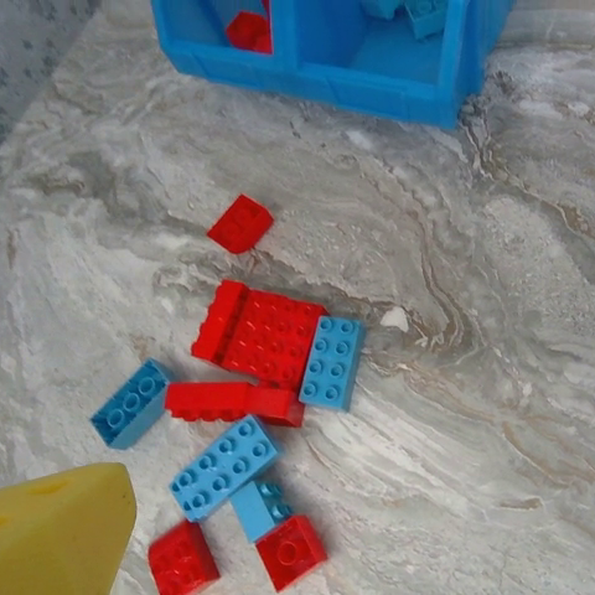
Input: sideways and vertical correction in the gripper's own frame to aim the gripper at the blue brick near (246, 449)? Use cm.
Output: 7.6 cm to the left, 14.6 cm down
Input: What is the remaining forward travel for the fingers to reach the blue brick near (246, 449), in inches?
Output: roughly 6.6 in
